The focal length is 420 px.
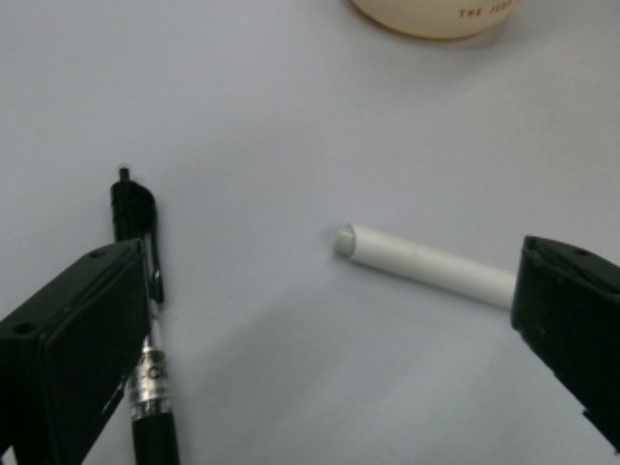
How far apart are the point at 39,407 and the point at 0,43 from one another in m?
0.223

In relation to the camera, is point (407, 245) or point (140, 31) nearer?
point (407, 245)

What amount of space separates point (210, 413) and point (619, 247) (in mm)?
168

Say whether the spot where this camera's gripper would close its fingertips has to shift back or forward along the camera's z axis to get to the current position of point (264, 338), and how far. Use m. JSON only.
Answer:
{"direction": "forward", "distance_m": 0.028}

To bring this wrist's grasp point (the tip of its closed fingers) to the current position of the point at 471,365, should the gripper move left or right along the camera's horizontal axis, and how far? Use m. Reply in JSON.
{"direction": "right", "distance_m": 0.051}

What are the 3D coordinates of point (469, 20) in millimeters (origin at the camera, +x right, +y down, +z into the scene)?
(80, -106, 214)

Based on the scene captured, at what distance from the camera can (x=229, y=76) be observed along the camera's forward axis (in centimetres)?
20.6

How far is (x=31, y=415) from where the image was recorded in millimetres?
60

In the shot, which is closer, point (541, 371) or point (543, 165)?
point (541, 371)

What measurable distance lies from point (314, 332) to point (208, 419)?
0.144ft

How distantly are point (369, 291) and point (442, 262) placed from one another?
1.12 inches

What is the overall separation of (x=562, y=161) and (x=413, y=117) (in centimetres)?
6.9

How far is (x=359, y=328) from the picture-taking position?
147 millimetres

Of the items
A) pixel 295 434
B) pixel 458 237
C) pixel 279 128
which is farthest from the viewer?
pixel 279 128

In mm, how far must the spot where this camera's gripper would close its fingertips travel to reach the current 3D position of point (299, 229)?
52

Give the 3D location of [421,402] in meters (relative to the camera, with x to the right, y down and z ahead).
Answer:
(0.035, 0.054, 0.136)

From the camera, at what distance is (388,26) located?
0.236 meters

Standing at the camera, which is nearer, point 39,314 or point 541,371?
point 39,314

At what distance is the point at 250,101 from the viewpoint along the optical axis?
0.198 meters

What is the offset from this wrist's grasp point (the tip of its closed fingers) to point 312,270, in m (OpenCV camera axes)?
(-0.002, 0.006, 0.042)

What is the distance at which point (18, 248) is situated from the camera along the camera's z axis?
0.491ft

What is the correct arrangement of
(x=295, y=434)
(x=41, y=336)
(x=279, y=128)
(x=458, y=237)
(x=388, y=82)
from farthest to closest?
(x=388, y=82) > (x=279, y=128) > (x=458, y=237) > (x=295, y=434) > (x=41, y=336)

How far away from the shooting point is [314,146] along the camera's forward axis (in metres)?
0.187

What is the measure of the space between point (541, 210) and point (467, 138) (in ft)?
0.148

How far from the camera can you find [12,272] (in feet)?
0.476

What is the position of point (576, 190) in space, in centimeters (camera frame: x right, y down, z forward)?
(11.4, -1.8, 18.6)

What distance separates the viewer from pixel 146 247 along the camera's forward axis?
0.486 ft
